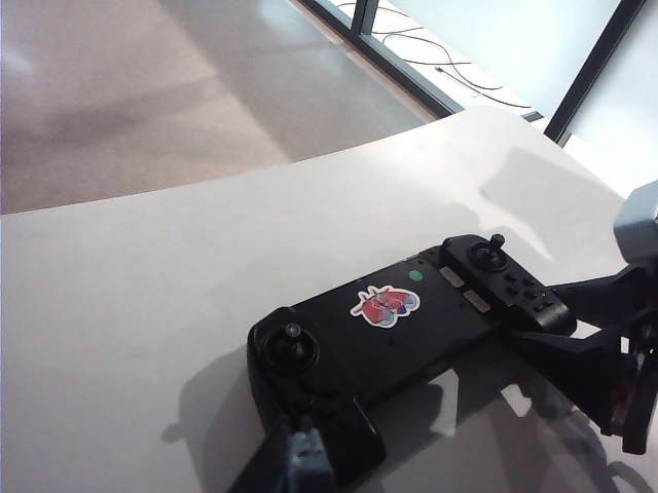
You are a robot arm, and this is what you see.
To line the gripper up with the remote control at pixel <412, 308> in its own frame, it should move 5.9 centimeters right and 11.2 centimeters down.
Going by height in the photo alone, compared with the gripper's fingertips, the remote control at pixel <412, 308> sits higher.
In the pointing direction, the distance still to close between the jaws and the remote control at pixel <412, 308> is 19.5 centimeters.
